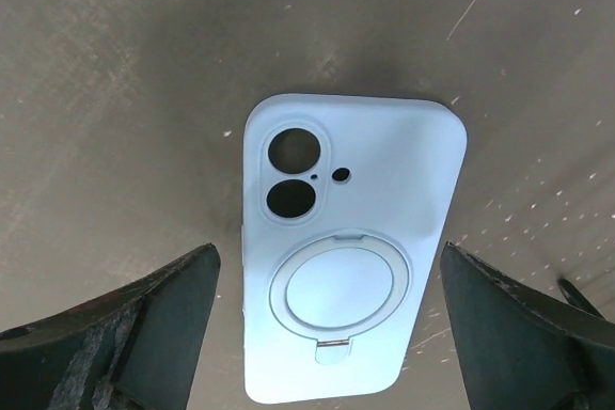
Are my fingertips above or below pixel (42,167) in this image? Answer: below
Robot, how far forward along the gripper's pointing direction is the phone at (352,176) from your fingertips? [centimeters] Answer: 1.6 cm
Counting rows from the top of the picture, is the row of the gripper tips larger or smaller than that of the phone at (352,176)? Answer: larger
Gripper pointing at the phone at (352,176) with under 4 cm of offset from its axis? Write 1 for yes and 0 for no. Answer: 1
